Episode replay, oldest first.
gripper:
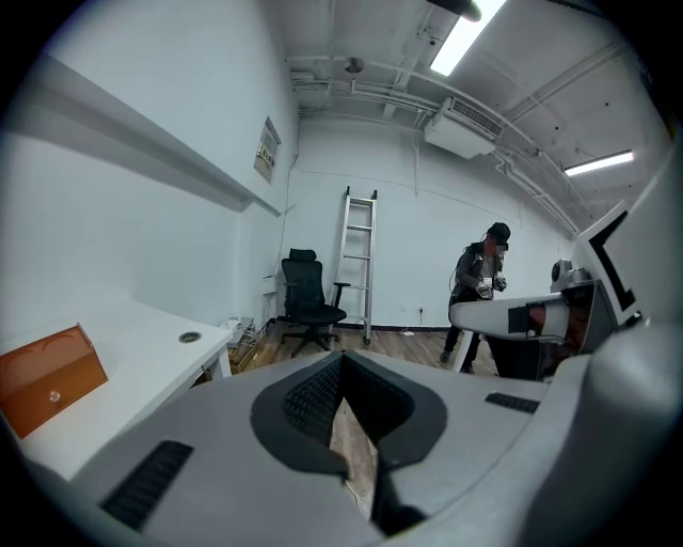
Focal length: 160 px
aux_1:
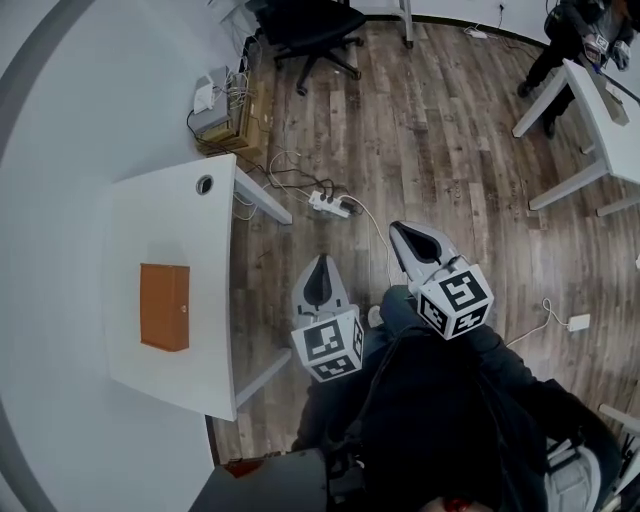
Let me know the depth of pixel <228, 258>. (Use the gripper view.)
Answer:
4.0 ft.
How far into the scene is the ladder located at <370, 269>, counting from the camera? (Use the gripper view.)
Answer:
6.3 ft.
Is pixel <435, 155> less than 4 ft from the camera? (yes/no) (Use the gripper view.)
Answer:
No.
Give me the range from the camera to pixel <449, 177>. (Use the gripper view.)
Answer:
6.9 ft.
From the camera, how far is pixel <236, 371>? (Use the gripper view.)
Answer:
3.0 ft.
